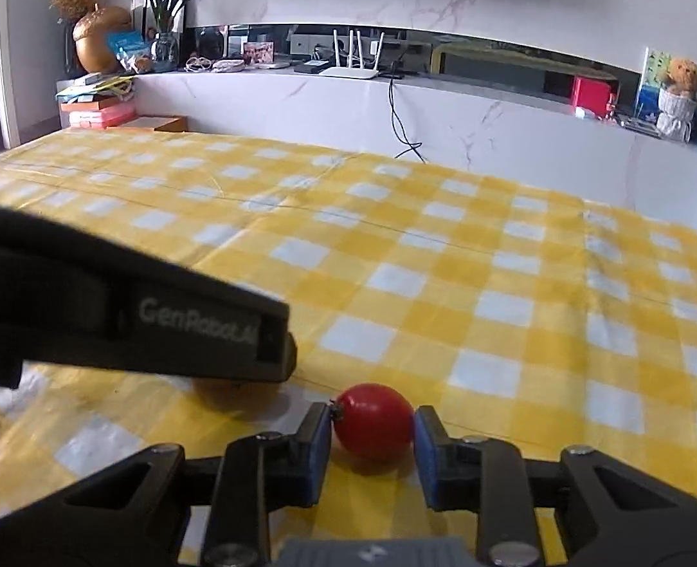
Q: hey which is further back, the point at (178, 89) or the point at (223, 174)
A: point at (178, 89)
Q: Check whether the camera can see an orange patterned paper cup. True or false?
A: false
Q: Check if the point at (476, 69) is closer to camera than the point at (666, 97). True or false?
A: false
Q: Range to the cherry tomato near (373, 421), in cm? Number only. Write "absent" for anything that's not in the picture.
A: 13.6
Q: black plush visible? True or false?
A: false
